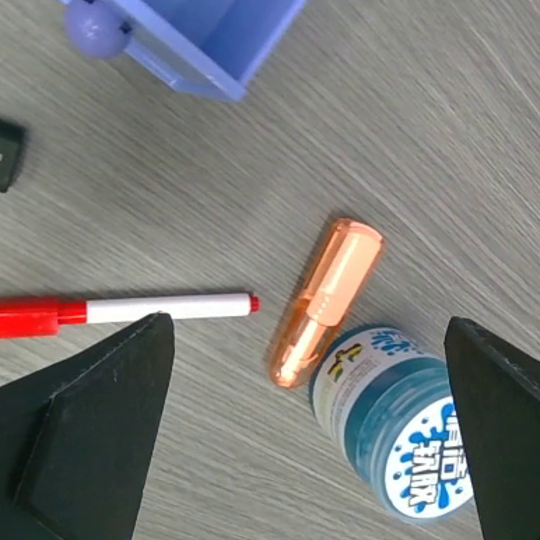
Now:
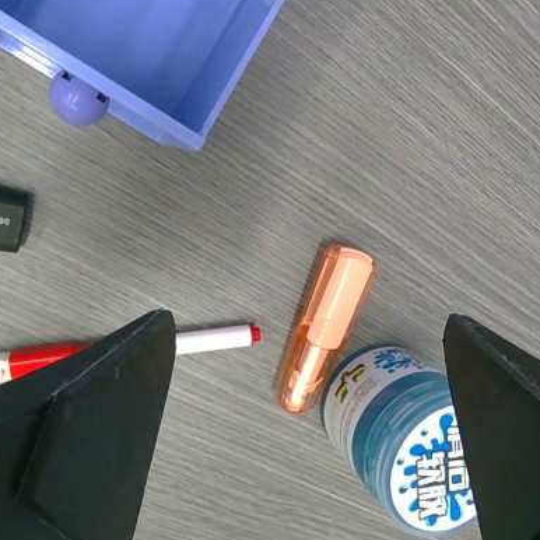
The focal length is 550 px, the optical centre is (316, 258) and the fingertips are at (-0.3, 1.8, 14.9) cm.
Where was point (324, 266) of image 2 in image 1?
[331, 240]
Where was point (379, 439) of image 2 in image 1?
[378, 424]
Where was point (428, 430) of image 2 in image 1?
[429, 418]
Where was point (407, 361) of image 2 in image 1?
[406, 345]
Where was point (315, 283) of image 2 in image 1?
[320, 256]
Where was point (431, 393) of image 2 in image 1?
[434, 381]
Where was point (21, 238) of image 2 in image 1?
[12, 178]
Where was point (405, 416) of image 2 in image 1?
[406, 402]
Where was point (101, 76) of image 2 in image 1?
[137, 0]
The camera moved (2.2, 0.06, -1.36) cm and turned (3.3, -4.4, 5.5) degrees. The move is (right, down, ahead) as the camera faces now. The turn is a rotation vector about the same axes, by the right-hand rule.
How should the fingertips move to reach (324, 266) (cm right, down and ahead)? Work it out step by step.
Same point in image 1: (331, 240)
Lens distortion: small
With the camera's turn undone = (331, 240) rotated by (-3.3, 4.4, -5.5) degrees = (373, 268)
Disparity in x = 373 - 324 = 49 px
Pixels from centre = 373 - 316 = 57 px
Depth = (focal length · move right - pixels from centre · move ahead) / disparity = (550 · 2.2 - 57 · (-1.36)) / 49 = (1210 - (-77.52)) / 49 = 1287.52 / 49 = 26.3 cm
Right of the camera = (x - centre x) · depth / focal length = (324 - 316) · 26.3 / 550 = 0.4 cm
Down from the camera = (y - centre y) · depth / focal length = (266 - 258) · 26.3 / 550 = 0.4 cm
From the fingertips = (right, down, depth) - fingertips = (0.4, 0.4, 26.3) - (-0.3, 1.8, 14.9) = (0.7, -1.4, 11.4) cm
Would closing now pinch that exact spot? no
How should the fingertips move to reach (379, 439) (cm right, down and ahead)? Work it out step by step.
Same point in image 1: (378, 424)
Lens distortion: small
With the camera's turn undone = (378, 424) rotated by (-3.3, 4.4, -5.5) degrees = (441, 453)
Disparity in x = 441 - 379 = 62 px
Pixels from centre = 441 - 316 = 125 px
Depth = (focal length · move right - pixels from centre · move ahead) / disparity = (550 · 2.2 - 125 · (-1.36)) / 62 = (1210 - (-170)) / 62 = 1380 / 62 = 22.3 cm
Right of the camera = (x - centre x) · depth / focal length = (379 - 316) · 22.3 / 550 = 2.6 cm
Down from the camera = (y - centre y) · depth / focal length = (439 - 258) · 22.3 / 550 = 7.3 cm
From the fingertips = (right, down, depth) - fingertips = (2.6, 7.3, 22.3) - (-0.3, 1.8, 14.9) = (2.9, 5.5, 7.4) cm
Would closing now pinch that exact spot? no
